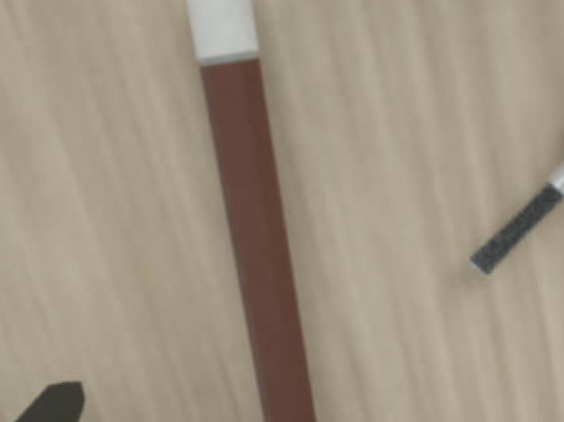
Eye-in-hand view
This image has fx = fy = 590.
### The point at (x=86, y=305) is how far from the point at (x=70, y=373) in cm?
1.3cm

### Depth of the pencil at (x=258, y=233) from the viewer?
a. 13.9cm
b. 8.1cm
b.

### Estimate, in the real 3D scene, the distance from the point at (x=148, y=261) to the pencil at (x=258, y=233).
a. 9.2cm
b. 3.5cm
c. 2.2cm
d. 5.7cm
c.

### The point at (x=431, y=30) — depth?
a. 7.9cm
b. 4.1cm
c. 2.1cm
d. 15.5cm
a.

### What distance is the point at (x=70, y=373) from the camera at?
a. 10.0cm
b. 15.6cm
a.

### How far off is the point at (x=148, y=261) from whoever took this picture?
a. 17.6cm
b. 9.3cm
b.

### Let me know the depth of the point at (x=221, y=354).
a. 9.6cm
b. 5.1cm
a.

